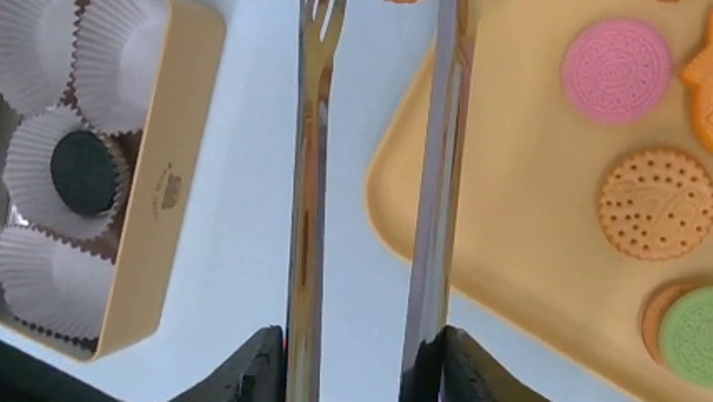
Is it true that the pink cookie at <617, 65> is anywhere but the right half of the image?
Answer:
No.
In photo terms, if a rope tied to the yellow tray at <535, 259> is pulled rightwards, does the yellow tray at <535, 259> move toward the centre or away from the centre?
Answer:
Away from the centre.
Sorting by position in the frame with the highest in the image listed first, which of the orange cookie at <657, 195> or the pink cookie at <617, 65> comes first?
Answer:
The pink cookie.
For the slowest grab of the orange cookie at <657, 195>, should the gripper parked at the right or left edge of the picture be used?
Answer:
Left.
